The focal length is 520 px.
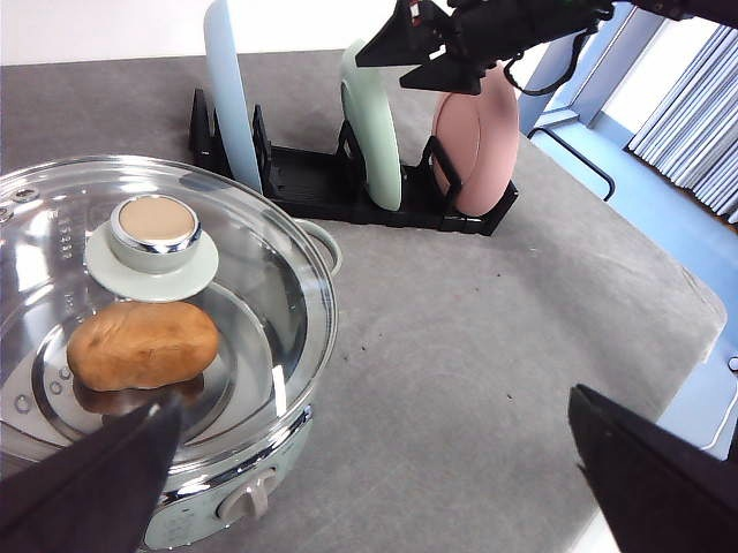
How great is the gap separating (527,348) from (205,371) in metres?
0.374

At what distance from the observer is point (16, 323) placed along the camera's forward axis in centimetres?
35.5

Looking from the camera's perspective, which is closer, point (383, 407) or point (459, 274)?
point (383, 407)

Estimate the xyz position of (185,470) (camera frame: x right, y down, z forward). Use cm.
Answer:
(-10.0, 9.9, 26.6)

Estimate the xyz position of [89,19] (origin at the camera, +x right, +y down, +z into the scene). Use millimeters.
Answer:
(-375, -328, 668)

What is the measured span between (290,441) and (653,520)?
25.3 centimetres

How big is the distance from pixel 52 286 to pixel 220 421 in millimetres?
154

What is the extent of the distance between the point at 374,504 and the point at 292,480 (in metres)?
0.070

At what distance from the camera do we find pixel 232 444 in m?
0.284

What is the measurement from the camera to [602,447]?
10.5cm

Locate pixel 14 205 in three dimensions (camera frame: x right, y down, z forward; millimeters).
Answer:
(-234, -45, 333)

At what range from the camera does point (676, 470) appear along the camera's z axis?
3.45 inches

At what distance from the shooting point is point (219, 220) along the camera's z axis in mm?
414

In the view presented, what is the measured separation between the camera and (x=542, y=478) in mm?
504

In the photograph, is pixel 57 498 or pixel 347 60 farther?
pixel 347 60

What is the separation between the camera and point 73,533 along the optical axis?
80 mm

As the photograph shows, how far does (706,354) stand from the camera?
0.757m

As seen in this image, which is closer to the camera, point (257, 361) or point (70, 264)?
point (70, 264)

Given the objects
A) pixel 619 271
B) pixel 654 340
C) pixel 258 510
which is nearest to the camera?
pixel 258 510

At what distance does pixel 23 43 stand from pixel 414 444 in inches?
25.89

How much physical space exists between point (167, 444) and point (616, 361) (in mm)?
657

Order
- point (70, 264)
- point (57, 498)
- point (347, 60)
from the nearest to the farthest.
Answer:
point (57, 498), point (70, 264), point (347, 60)

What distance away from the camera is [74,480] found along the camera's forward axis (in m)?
0.086
